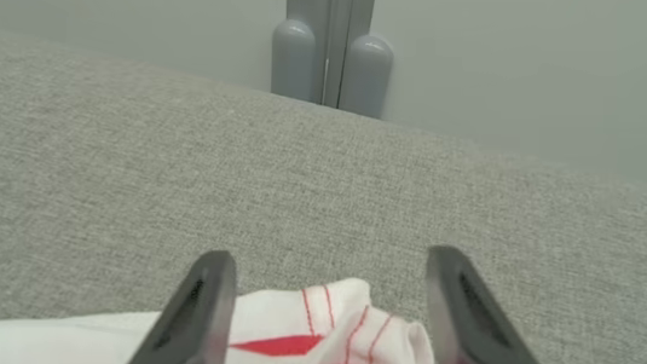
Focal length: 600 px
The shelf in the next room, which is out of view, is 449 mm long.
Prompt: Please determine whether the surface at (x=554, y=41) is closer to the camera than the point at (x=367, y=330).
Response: no

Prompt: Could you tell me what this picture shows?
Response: A white cloth with red markings lies between two dark gripper fingers on a grey woven surface, with a pale panel and grey fittings behind it.

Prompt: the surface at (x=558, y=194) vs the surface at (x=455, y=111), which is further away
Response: surface at (x=455, y=111)

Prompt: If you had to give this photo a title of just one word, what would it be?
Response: Cloth

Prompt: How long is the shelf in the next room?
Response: The shelf is 449 mm long.

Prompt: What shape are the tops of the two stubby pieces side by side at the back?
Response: Their tops are rounded, like domes.

